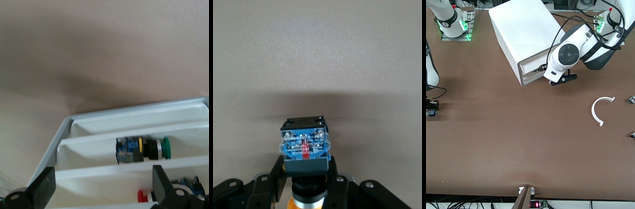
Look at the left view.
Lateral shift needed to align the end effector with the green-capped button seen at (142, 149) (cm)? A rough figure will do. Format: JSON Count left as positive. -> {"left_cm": -5}
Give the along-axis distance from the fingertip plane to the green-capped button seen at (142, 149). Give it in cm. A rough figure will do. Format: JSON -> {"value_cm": 7}
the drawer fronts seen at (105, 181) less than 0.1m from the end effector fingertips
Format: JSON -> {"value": true}
